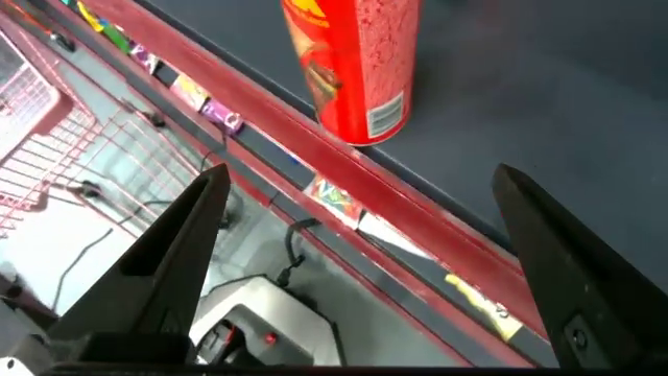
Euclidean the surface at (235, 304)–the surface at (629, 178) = 92.6 centimetres
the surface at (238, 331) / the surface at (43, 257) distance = 105.5 centimetres
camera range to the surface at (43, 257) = 140.8 centimetres
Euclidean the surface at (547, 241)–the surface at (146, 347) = 9.7 centimetres
